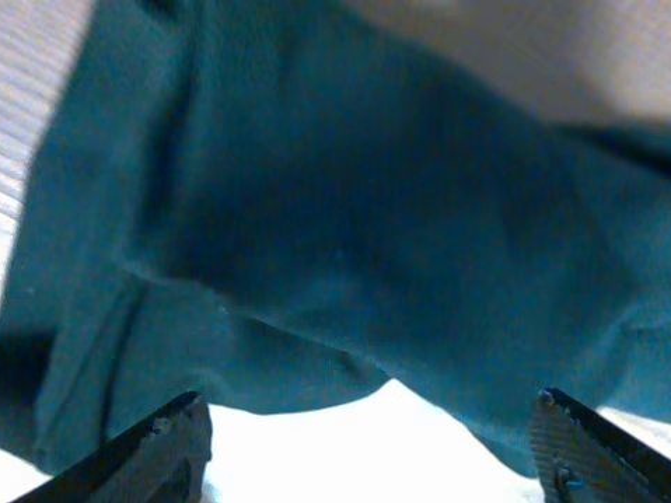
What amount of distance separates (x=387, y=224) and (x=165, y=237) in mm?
82

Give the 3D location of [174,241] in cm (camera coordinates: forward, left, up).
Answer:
(17.1, 5.8, 0.4)

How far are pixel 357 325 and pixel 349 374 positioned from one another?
0.027 meters

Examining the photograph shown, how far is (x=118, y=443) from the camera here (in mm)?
71

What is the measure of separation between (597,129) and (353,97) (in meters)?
0.098

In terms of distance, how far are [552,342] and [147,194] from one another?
168mm

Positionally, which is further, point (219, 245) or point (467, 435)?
point (467, 435)

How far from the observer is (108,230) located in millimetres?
179

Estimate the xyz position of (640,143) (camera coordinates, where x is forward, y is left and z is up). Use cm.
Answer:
(17.3, -12.3, 4.3)

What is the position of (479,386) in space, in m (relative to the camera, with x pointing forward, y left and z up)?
(0.182, -0.059, -0.055)

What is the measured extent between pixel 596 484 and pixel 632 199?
14.1cm

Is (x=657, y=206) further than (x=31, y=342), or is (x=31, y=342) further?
(x=31, y=342)

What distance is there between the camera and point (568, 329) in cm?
17.9

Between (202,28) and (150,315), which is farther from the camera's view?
(150,315)

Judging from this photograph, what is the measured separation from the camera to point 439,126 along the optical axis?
0.560ft

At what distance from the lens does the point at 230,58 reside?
0.532 ft

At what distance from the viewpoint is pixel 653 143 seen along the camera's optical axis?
0.565 feet

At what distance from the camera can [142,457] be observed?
0.075 metres

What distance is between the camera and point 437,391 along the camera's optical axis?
18.1cm

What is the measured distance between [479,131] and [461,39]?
34mm

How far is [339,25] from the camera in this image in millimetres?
163
